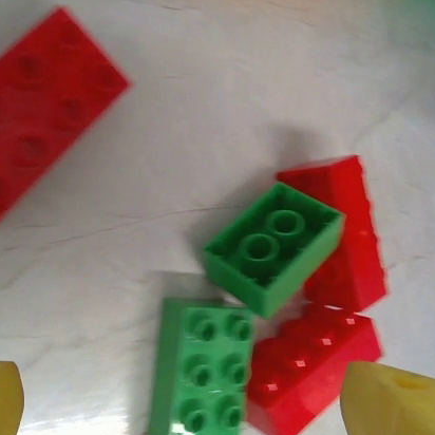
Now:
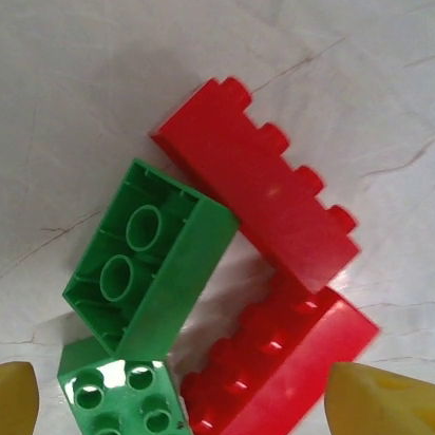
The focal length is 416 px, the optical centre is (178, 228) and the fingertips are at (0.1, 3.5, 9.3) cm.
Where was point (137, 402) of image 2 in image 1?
[225, 355]
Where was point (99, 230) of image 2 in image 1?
[242, 215]
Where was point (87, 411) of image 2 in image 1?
[197, 344]
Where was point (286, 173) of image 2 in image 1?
[369, 225]
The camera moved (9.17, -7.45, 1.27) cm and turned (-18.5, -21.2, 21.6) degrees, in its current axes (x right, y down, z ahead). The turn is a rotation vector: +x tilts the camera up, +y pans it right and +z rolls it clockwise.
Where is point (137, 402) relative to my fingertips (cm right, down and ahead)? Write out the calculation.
Match in image 1: (225, 355)
Lens distortion: small
Without the rotation = (225, 355) rotated by (18.5, 21.2, -21.6) degrees = (412, 166)
Parallax in x = 412 - 137 = 275 px
Pixels from centre = 412 - 178 = 234 px
Depth = (focal length × move right - pixels from centre × move ahead) / parallax = (416 × 9.17 - 234 × 1.27) / 275 = (3814.72 - 297.18) / 275 = 3517.54 / 275 = 12.8 cm
Right of the camera = (x - centre x) × depth / focal length = (137 - 178) × 12.8 / 416 = -1.3 cm
Down from the camera = (y - centre y) × depth / focal length = (402 - 228) × 12.8 / 416 = 5.4 cm
Offset = (right, down, depth) - fingertips = (-1.3, 5.4, 12.8) - (0.1, 3.5, 9.3) = (-1.4, 1.9, 3.5) cm
Between the fingers? no
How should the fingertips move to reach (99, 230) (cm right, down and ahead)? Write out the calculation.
Match in image 1: (242, 215)
Lens distortion: small
Without the rotation = (242, 215) rotated by (18.5, 21.2, -21.6) degrees = (387, 1)
Parallax in x = 387 - 99 = 288 px
Pixels from centre = 387 - 178 = 209 px
Depth = (focal length × move right - pixels from centre × move ahead) / parallax = (416 × 9.17 - 209 × 1.27) / 288 = (3814.72 - 265.43) / 288 = 3549.29 / 288 = 12.3 cm
Right of the camera = (x - centre x) × depth / focal length = (99 - 178) × 12.3 / 416 = -2.3 cm
Down from the camera = (y - centre y) × depth / focal length = (230 - 228) × 12.3 / 416 = 0.1 cm
Offset = (right, down, depth) - fingertips = (-2.3, 0.1, 12.3) - (0.1, 3.5, 9.3) = (-2.4, -3.4, 3.0) cm
Between the fingers? no
